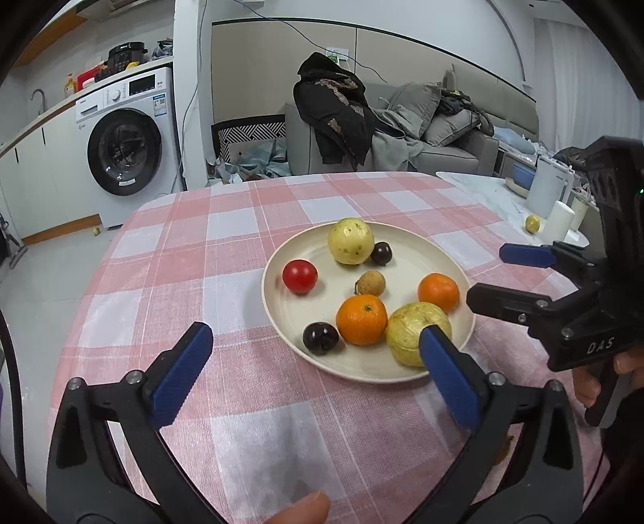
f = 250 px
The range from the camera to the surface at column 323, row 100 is 92.2cm.
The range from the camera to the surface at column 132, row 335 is 17.5cm.
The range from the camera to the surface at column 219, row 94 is 137.4cm.
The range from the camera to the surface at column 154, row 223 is 33.3cm.
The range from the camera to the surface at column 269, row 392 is 15.4cm.
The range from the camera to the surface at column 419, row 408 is 14.1cm.
